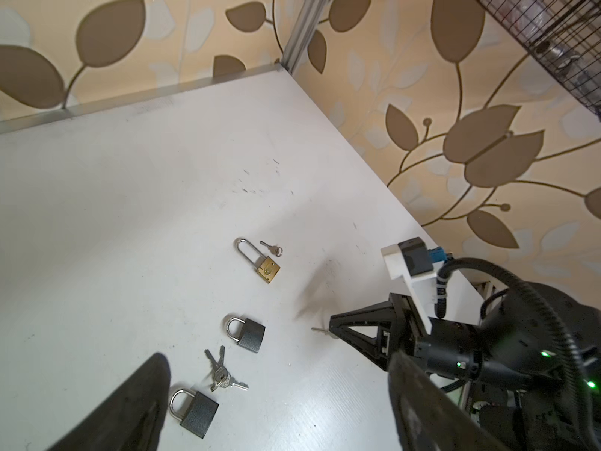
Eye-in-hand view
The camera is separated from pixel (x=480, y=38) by 0.471 meters.
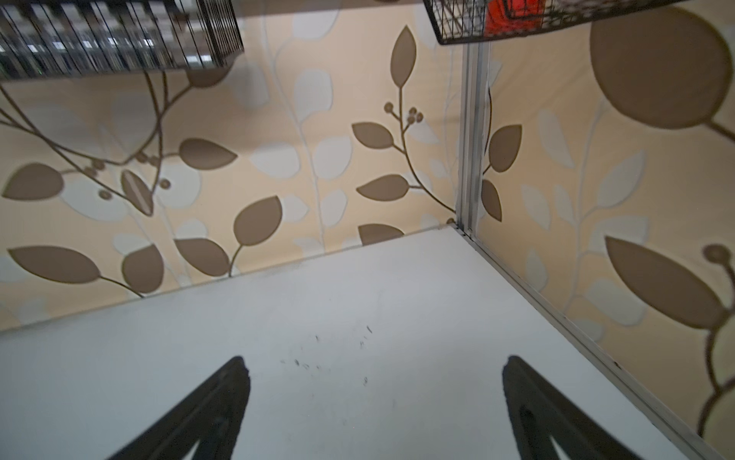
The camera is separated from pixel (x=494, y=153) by 0.491 meters.
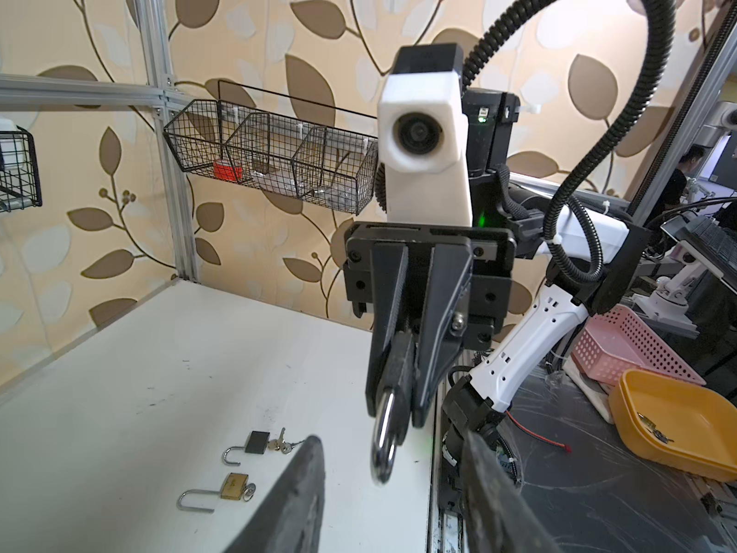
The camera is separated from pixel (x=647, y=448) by 0.542 meters.
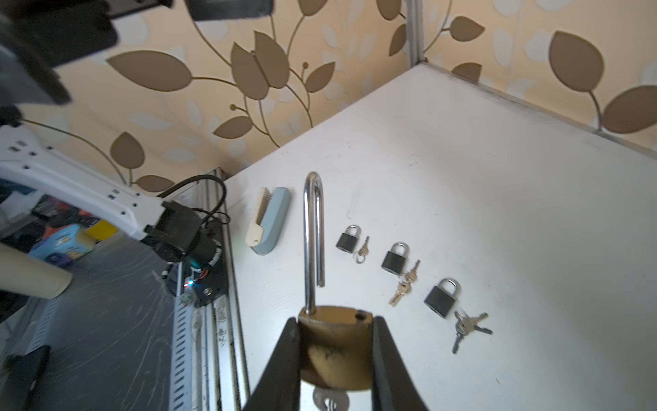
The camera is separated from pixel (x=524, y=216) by 0.367 meters.
